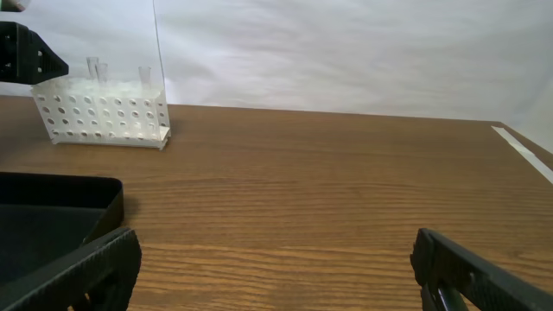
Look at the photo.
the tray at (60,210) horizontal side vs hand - left
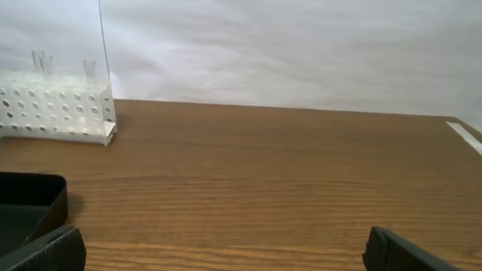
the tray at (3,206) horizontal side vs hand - left
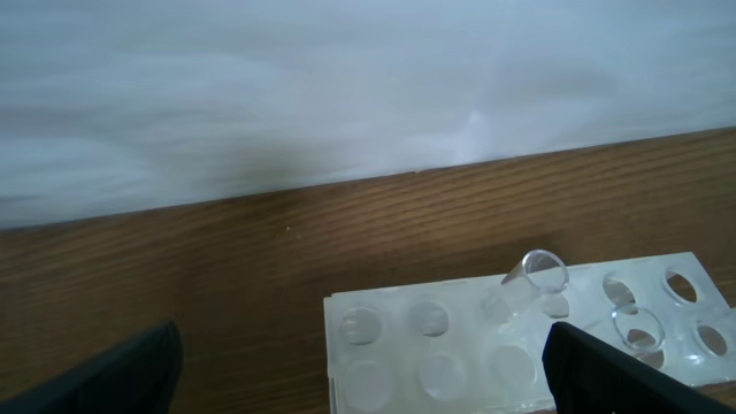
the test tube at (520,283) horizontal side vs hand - right
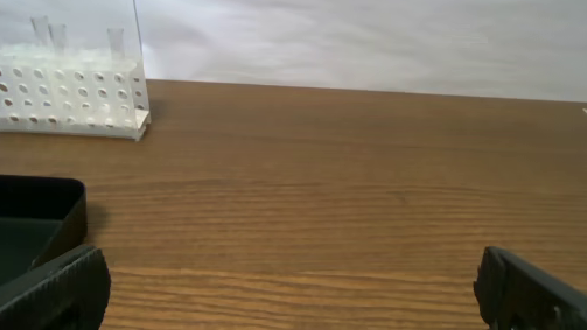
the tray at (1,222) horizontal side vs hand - left
